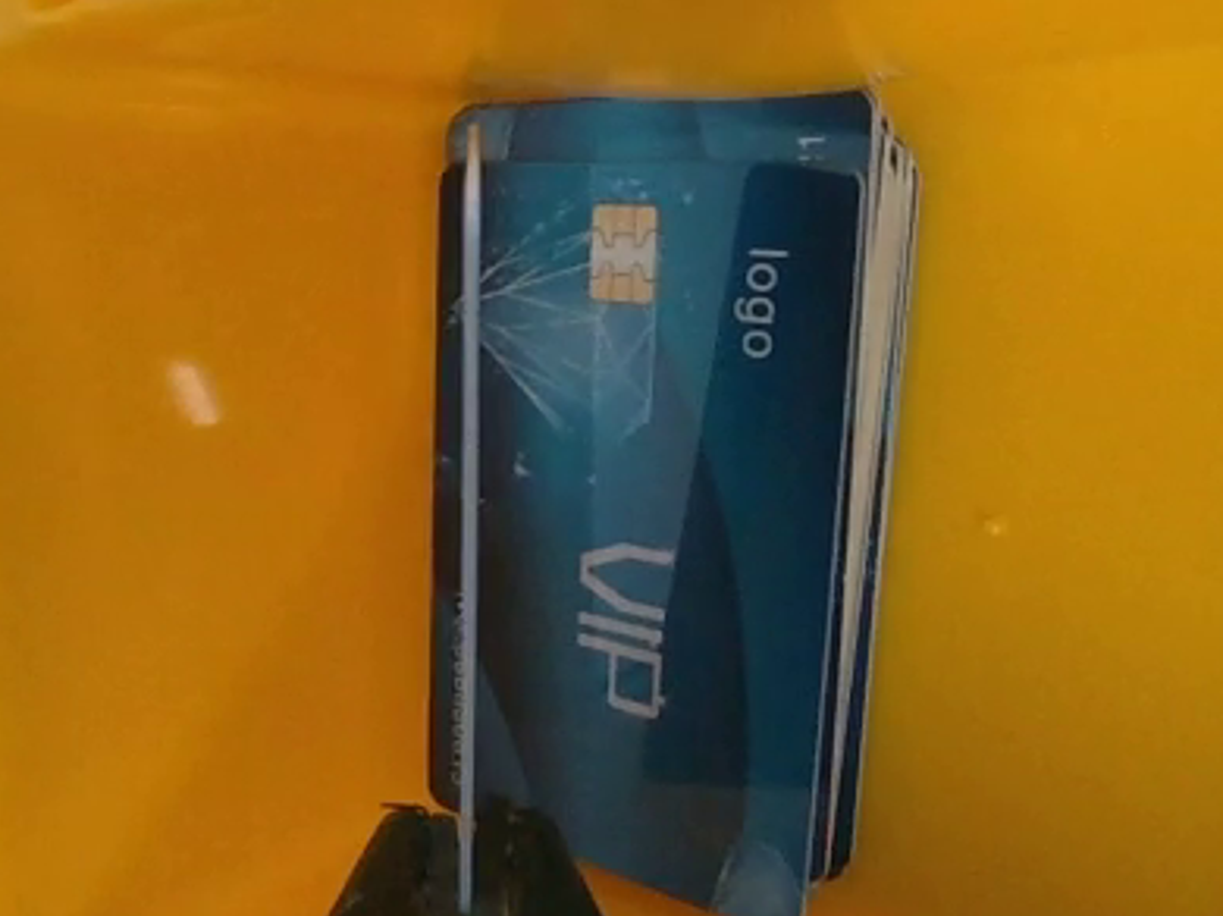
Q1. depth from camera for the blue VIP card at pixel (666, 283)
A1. around 13.4 cm

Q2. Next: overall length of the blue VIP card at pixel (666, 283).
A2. around 9.0 cm

